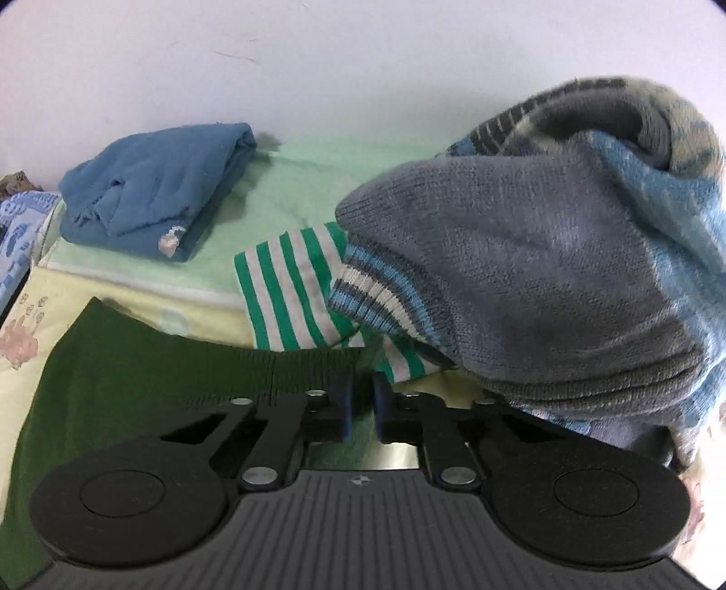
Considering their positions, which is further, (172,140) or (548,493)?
(172,140)

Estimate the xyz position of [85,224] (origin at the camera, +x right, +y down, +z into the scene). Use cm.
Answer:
(-31.1, -8.0, 28.4)

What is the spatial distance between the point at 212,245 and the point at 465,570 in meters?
0.317

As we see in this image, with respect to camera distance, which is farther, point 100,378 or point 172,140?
point 172,140

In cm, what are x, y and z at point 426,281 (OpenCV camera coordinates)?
(3.7, -0.7, 18.2)

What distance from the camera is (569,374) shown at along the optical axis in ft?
0.445

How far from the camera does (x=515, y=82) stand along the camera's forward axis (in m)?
0.247

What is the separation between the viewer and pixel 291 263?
0.236 m

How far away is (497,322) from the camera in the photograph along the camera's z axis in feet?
0.511

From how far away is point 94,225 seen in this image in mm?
281

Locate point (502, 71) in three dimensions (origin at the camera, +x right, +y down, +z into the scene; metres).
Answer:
(0.133, -0.207, 0.243)

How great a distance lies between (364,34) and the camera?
24.9 centimetres

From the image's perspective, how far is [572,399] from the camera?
0.137m

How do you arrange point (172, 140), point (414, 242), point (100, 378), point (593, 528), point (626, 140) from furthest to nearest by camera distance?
1. point (172, 140)
2. point (100, 378)
3. point (414, 242)
4. point (626, 140)
5. point (593, 528)

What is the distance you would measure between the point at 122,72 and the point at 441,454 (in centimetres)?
55.1

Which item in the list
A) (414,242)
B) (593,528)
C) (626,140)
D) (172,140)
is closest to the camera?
(593,528)

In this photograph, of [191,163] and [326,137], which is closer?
[191,163]

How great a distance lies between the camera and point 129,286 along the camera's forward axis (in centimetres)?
26.6

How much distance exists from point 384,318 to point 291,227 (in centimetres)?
14.7

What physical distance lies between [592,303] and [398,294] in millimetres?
107

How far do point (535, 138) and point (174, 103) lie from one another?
0.437 m

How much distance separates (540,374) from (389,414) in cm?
10.0

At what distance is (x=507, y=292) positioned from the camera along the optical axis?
0.485ft
